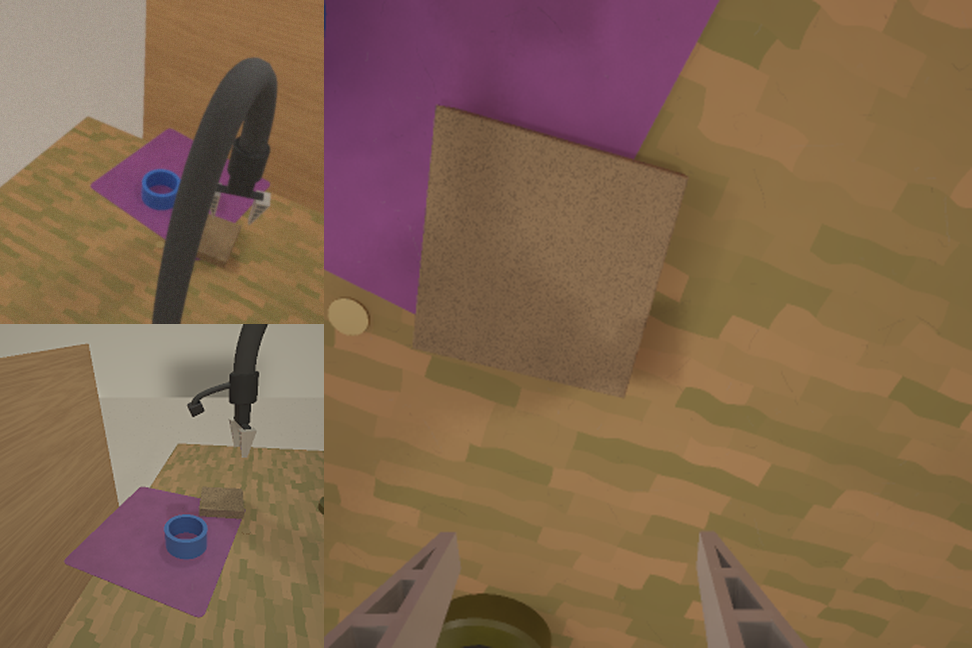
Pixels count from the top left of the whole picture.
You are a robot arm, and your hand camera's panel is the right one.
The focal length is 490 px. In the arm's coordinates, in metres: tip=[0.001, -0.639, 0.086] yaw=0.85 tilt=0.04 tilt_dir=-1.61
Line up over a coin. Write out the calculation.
Coin: pixel (348, 316)
Where the gripper would land: (606, 367)
Offset right in the image ~ -0.138 m
Offset up in the image ~ 0.015 m
Image right, in the arm's axes = (cos(yaw), sin(yaw)) = (cos(0.85), sin(0.85)) = (0.660, 0.751)
Image up, in the arm's axes = (-sin(yaw), cos(yaw)) = (-0.751, 0.660)
Move = offset right * image right + offset up * image up = -0.138 * (0.660, 0.751) + 0.015 * (-0.751, 0.660) = (-0.102, -0.094) m
Target = tip + move = (0.001, -0.639) + (-0.102, -0.094) = (-0.101, -0.733) m
Length of the move = sqrt((-0.102)**2 + (-0.094)**2) = 0.139 m
Lined up already (within 0.02 m)? 0.139 >= 0.02, so no
